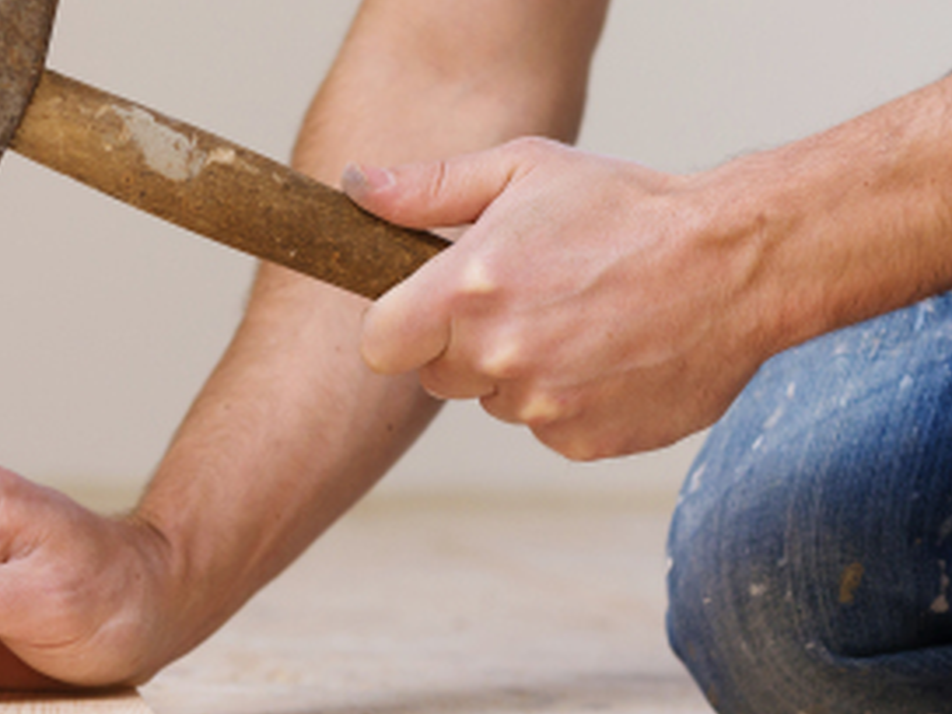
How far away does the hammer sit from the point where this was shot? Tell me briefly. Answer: The camera is 890 millimeters from the hammer.
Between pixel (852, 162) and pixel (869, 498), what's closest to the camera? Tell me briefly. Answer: I'd say pixel (852, 162).
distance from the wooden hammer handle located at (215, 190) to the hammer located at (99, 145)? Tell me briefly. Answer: It's about 37 millimeters.
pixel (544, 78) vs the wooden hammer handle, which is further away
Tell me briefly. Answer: Pixel (544, 78) sits farther back.
